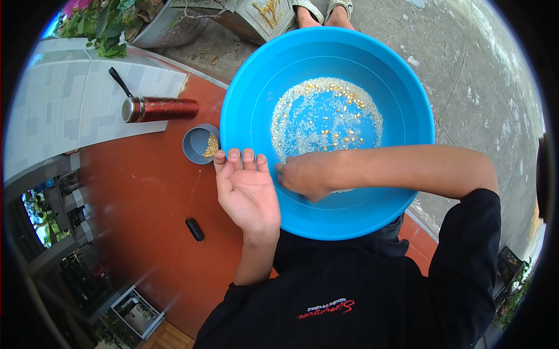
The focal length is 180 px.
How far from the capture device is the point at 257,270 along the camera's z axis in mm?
312

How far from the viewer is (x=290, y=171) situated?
1.022ft

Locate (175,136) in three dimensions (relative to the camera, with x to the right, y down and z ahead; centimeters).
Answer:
(-41.4, -17.2, 62.5)

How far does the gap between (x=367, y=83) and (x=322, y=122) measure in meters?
0.145

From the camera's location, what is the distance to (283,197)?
0.356 meters

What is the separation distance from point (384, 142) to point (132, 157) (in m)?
1.137

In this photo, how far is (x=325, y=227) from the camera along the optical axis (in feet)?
0.970

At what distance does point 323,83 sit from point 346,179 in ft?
0.864

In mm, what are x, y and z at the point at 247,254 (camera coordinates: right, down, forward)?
(-52, 132, 290)

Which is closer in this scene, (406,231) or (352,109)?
(352,109)

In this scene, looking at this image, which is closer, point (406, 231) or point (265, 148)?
point (265, 148)

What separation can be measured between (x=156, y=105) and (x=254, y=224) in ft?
1.367

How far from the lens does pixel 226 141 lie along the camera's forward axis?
12.30 inches

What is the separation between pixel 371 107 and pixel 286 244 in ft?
1.262

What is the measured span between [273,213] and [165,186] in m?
0.686

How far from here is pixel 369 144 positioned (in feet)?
1.210

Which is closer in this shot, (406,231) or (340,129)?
(340,129)

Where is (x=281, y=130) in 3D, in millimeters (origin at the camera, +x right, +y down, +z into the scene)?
(9, -114, 416)

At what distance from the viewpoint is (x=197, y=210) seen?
69.9 cm

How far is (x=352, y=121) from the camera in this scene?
369 mm

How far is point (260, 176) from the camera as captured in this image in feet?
0.943
